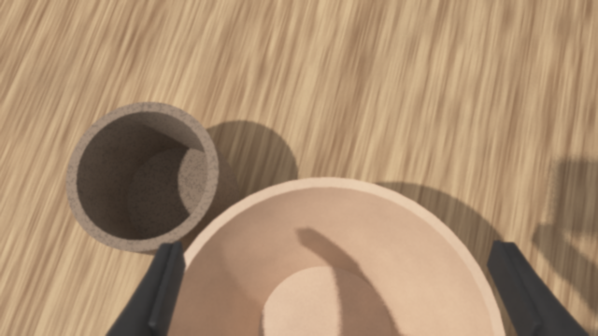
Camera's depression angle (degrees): 76 degrees
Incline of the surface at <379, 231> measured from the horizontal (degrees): 64 degrees
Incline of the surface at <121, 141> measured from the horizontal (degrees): 90 degrees
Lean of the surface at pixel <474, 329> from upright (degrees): 21 degrees
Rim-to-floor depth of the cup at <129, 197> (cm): 5.2 cm
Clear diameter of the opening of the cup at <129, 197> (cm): 5.4 cm
